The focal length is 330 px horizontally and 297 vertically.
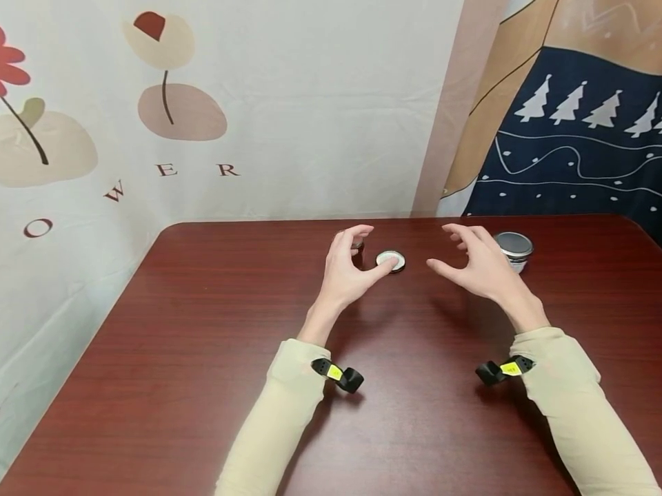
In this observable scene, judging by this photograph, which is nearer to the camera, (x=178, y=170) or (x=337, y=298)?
(x=337, y=298)

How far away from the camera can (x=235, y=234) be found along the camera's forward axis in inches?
28.74

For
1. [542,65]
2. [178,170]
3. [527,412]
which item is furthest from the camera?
[178,170]

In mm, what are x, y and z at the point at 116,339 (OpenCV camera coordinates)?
(-354, 168, 543)

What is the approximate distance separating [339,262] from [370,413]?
0.748 feet

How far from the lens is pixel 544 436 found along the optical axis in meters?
0.399

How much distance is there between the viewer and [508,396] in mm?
433

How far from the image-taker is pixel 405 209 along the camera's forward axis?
0.690 metres

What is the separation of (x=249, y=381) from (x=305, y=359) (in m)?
0.145

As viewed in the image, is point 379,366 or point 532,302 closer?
point 532,302

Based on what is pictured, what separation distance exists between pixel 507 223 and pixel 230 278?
1.881ft

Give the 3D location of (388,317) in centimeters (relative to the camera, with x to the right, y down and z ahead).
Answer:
(9.5, 12.6, 53.4)

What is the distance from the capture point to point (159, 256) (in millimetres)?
678

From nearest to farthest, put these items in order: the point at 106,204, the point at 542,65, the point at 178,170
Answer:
1. the point at 542,65
2. the point at 106,204
3. the point at 178,170

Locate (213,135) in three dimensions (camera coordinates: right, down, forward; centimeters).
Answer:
(-20.8, -21.9, 57.6)

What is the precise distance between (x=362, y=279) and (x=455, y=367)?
7.90 inches

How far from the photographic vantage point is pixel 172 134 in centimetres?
57.8

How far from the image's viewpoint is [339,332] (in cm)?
53.2

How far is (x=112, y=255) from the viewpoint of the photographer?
2.028 feet

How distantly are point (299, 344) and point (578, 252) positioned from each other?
55.6 centimetres

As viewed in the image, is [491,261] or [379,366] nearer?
[491,261]

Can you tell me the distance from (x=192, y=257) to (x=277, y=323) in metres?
0.259

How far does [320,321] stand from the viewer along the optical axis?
413mm
